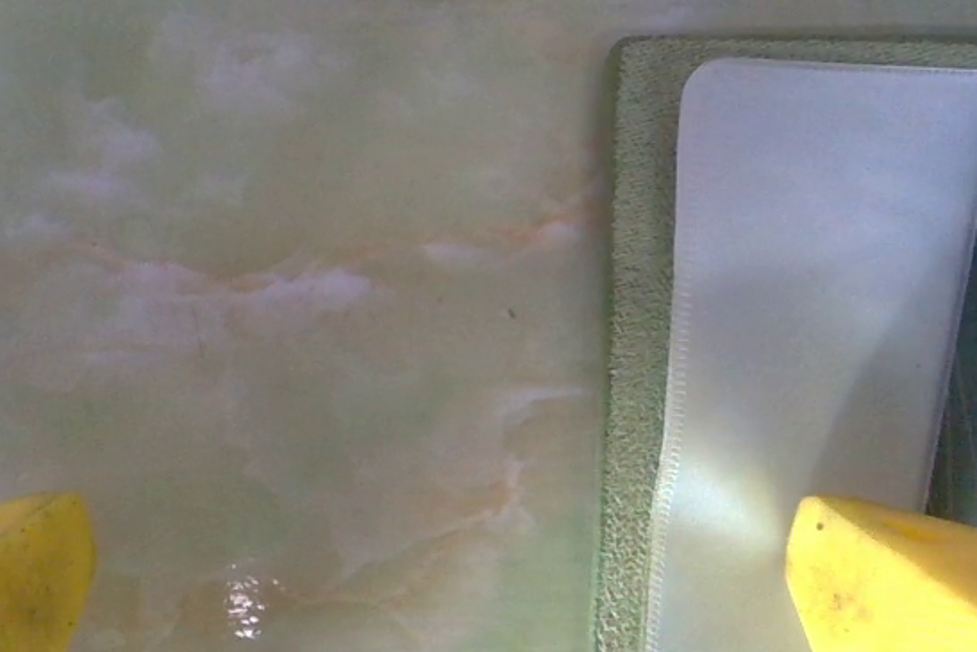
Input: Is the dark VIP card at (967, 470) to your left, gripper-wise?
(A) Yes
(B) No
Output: B
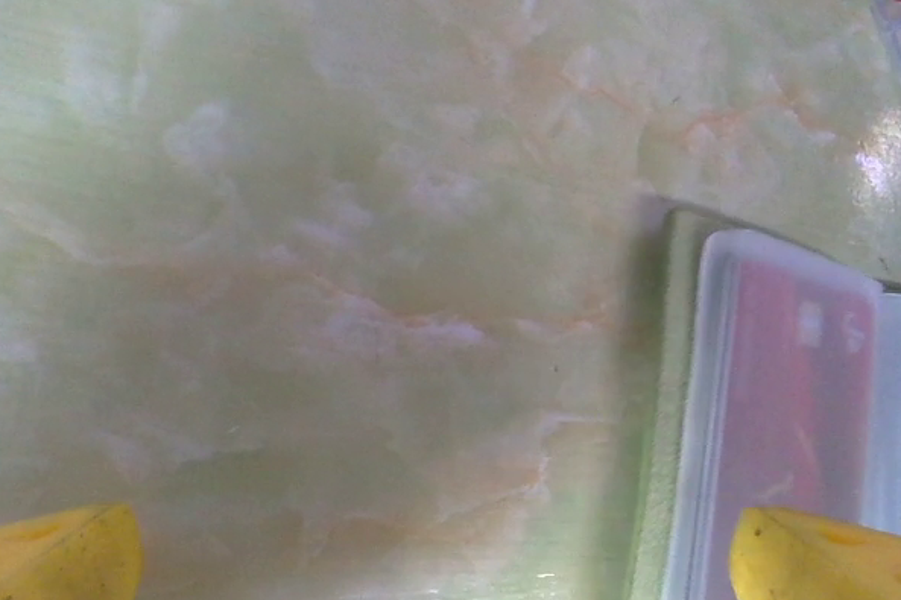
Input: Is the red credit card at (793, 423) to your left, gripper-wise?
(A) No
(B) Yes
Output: A
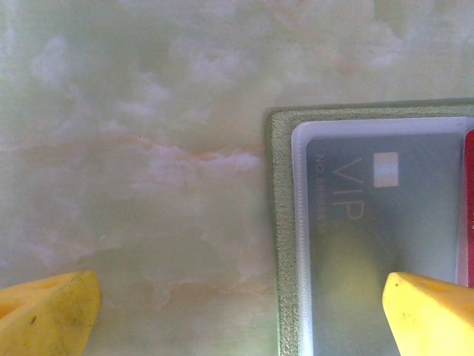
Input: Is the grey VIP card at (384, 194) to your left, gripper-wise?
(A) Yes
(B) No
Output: B
